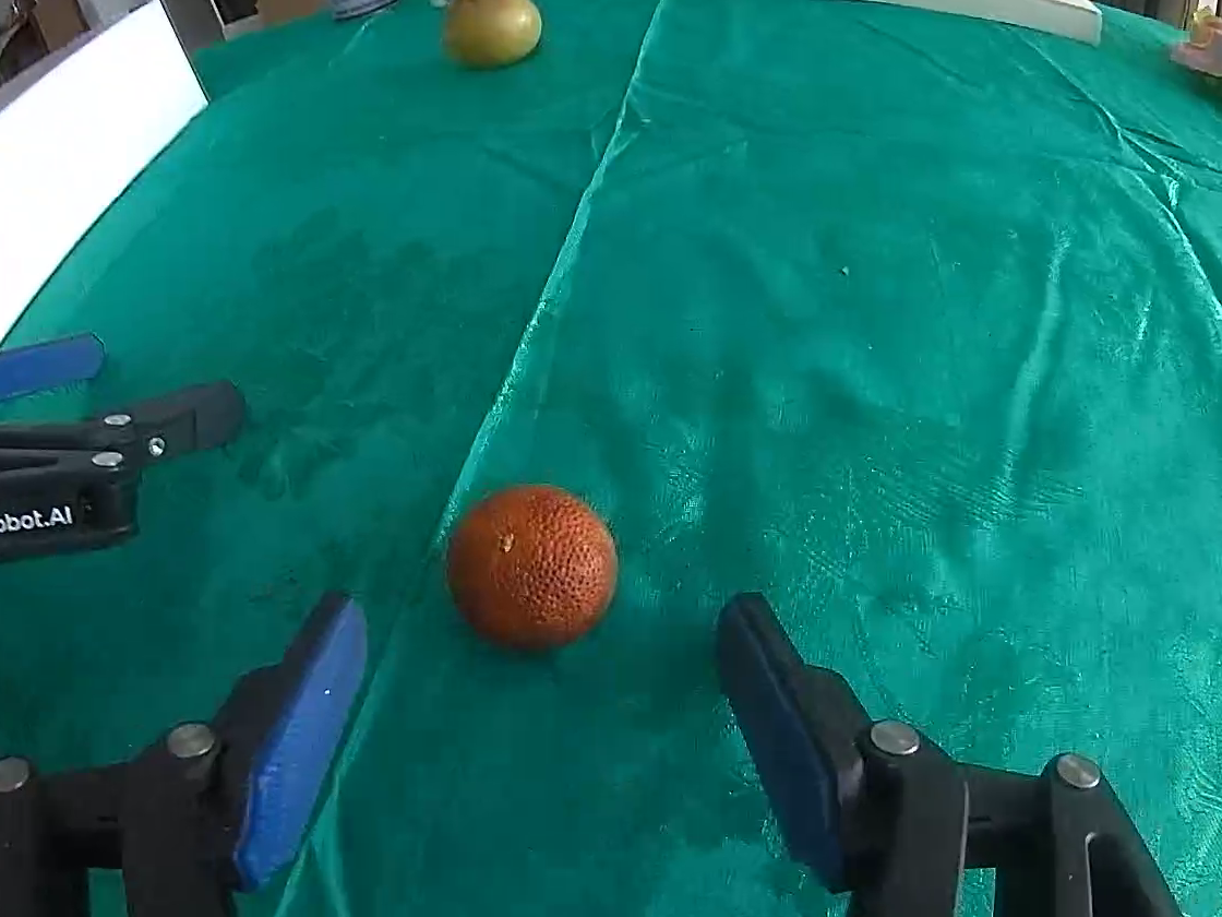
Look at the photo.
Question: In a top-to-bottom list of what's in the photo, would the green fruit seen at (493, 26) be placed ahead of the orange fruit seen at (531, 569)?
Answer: yes

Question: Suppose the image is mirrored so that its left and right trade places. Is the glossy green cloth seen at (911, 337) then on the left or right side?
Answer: left

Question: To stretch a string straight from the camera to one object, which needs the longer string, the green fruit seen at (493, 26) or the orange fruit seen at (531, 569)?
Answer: the green fruit

